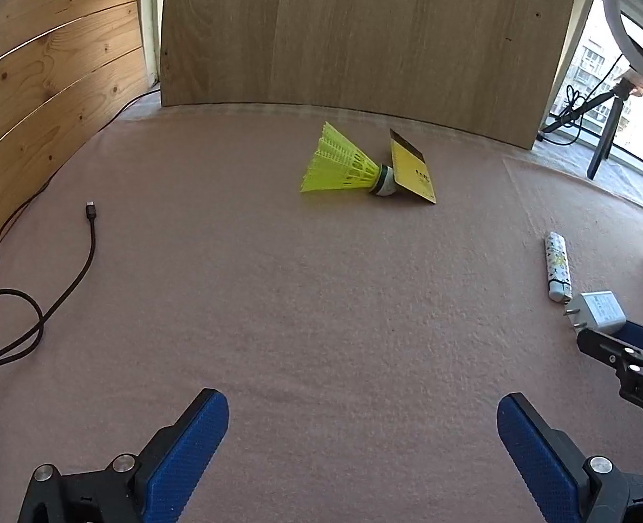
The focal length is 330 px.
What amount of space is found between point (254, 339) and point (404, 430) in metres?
0.098

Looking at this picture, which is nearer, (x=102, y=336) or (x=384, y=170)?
(x=102, y=336)

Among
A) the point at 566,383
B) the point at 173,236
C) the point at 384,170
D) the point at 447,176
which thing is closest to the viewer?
the point at 566,383

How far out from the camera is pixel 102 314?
192 mm

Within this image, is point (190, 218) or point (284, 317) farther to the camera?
point (190, 218)

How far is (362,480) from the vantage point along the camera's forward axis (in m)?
0.137

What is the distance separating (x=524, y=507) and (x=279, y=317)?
0.184 metres

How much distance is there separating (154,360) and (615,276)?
1.327 ft

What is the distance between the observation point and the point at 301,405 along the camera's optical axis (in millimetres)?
163

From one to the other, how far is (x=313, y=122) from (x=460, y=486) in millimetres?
386

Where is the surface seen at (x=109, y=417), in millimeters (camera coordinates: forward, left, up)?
(148, 126, -84)

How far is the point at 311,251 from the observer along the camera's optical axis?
0.772 ft

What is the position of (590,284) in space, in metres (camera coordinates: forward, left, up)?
(0.231, -0.244, -0.015)

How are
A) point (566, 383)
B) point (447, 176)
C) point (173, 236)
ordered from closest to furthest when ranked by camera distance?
point (566, 383)
point (173, 236)
point (447, 176)

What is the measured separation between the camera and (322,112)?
40.1 cm

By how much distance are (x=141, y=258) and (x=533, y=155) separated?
0.489 m

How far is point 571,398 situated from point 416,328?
122mm

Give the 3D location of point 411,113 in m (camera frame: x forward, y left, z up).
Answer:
(0.402, -0.114, 0.201)

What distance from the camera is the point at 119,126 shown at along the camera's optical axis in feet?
1.262

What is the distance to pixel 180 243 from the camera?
0.776 ft

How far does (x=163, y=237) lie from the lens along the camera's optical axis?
0.789 feet

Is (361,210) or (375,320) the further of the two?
(361,210)

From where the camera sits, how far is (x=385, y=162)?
0.324m
